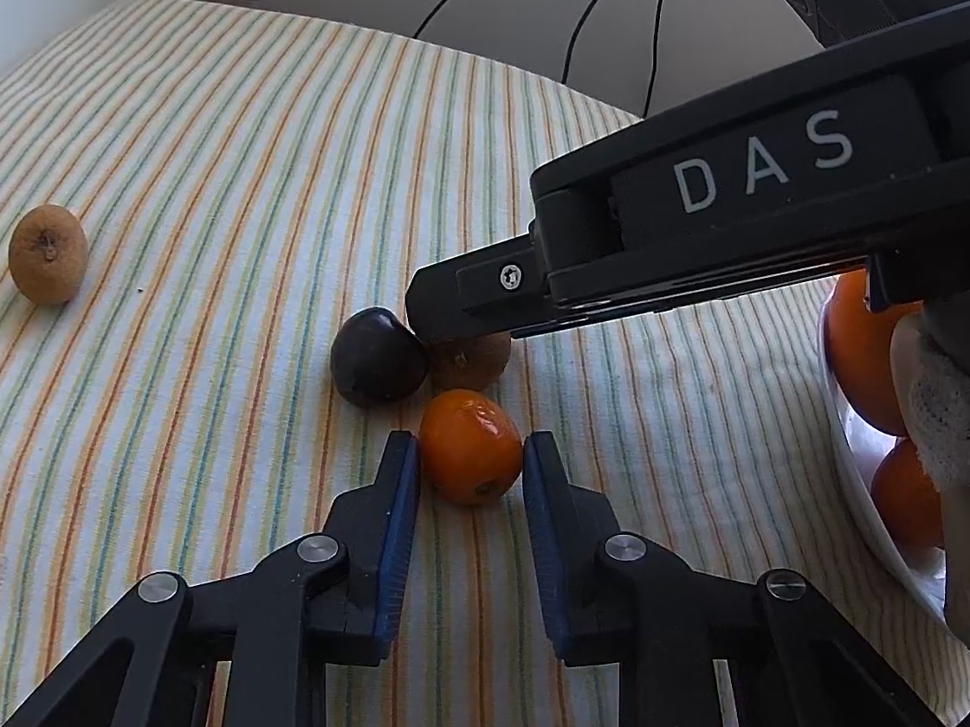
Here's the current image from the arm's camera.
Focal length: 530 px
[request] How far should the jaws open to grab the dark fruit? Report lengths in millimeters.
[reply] 24 millimeters.
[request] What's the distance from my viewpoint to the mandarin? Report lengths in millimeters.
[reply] 111 millimeters.
